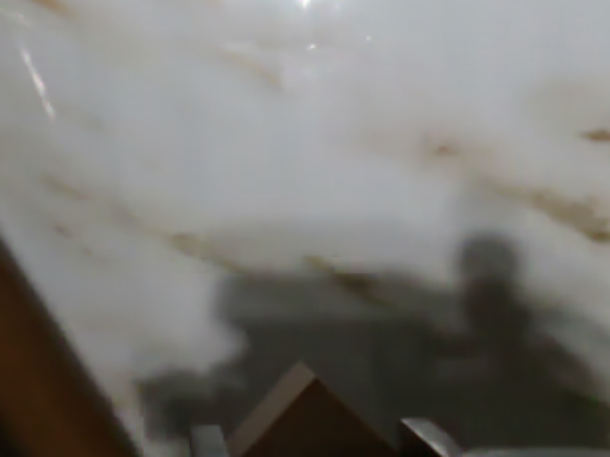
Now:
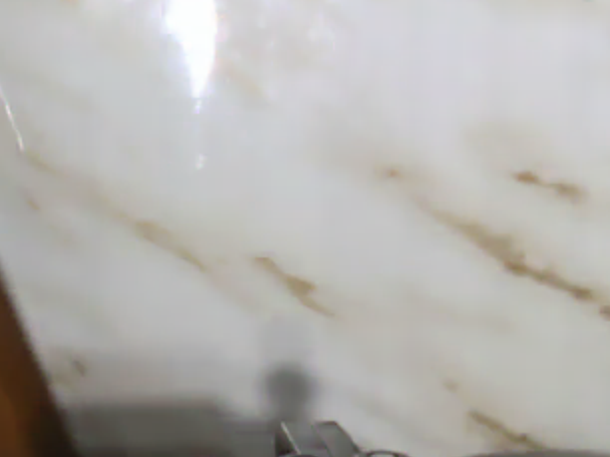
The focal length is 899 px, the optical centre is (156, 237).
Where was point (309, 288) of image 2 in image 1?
[367, 284]
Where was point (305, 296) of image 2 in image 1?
[365, 292]
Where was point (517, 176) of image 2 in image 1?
[588, 136]
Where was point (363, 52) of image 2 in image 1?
[394, 19]
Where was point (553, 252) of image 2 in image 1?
out of view
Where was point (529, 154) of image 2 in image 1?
[601, 107]
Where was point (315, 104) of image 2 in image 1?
[346, 85]
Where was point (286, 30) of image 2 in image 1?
[303, 8]
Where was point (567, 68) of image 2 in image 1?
out of view
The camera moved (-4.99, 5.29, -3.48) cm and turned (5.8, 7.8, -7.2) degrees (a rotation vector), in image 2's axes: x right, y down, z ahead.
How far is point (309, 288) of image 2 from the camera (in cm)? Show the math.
Match in image 1: (367, 284)
Lens distortion: small
With the camera's turn undone = (367, 284) rotated by (-5.8, -7.8, 7.2) degrees = (230, 392)
Disparity in y = 392 - 288 = 104 px
Pixels from centre = 392 - 237 = 155 px
Depth = (focal length × move down - pixels from centre × move ahead) / disparity = (899 × 5.29 - 155 × (-3.48)) / 104 = (4755.71 - (-539.4)) / 104 = 5295.11 / 104 = 50.9 cm
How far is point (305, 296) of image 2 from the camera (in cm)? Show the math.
Match in image 1: (365, 292)
Lens distortion: small
With the camera's turn undone = (365, 292) rotated by (-5.8, -7.8, 7.2) degrees = (227, 400)
Disparity in y = 400 - 296 = 104 px
Pixels from centre = 400 - 237 = 163 px
Depth = (focal length × move down - pixels from centre × move ahead) / disparity = (899 × 5.29 - 163 × (-3.48)) / 104 = (4755.71 - (-567.24)) / 104 = 5322.95 / 104 = 51.2 cm
